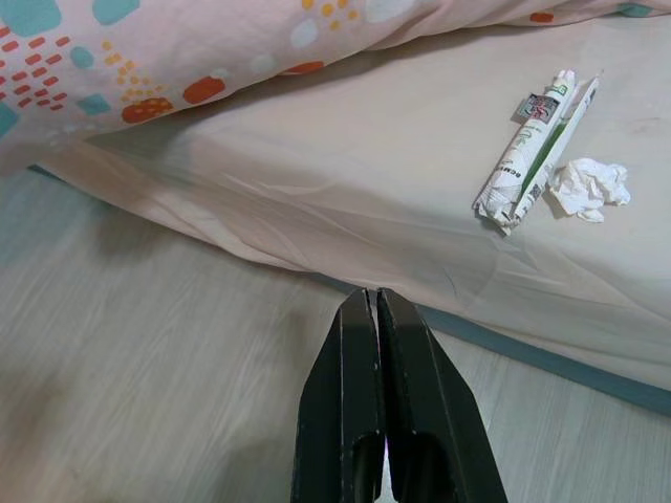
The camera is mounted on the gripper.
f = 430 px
From this vantage point, how far off is the rolled white tube seen at <535, 147> in cm? 29.7 centimeters
Tell me the distance from the viewpoint to the crumpled tissue seen at <589, 188>. (Unit: cm) 28.2 centimeters
What's the spatial distance between the point at <567, 245> and the crumpled tissue seen at <589, 188> in cm? 4.1 centimeters
Hey, which is nearer the camera, the point at <557, 420> or the point at <567, 245>? the point at <567, 245>
Now find how far the rolled white tube seen at <535, 147> is from the point at <286, 179>. (Unit: cm) 19.1 centimeters
Is the separation between the point at <362, 59> and the camera under 80 centimeters? (Y/N) Y
I need to know which of the point at <580, 188> and the point at <286, 179> is farther from the camera. the point at <286, 179>
How far back from the lens is the point at <368, 179> in cm? 32.1 centimeters
